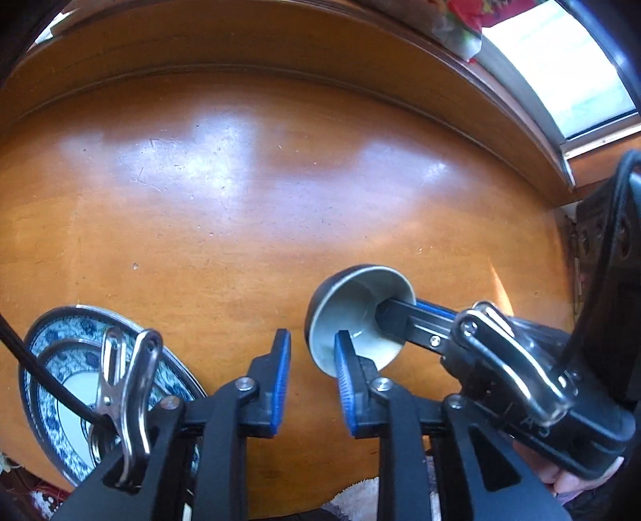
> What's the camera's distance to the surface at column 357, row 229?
Roughly 15.9 centimetres.
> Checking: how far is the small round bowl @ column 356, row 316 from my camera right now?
Approximately 14.1 centimetres.
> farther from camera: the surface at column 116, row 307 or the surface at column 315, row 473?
That would be the surface at column 315, row 473.
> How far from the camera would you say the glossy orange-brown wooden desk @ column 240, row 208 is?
Estimated at 13.7 centimetres.
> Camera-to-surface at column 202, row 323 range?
Approximately 12.3 centimetres.
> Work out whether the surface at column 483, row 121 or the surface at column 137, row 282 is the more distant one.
The surface at column 483, row 121, it's more distant.
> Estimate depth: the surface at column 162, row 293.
Close to 11.8 centimetres.
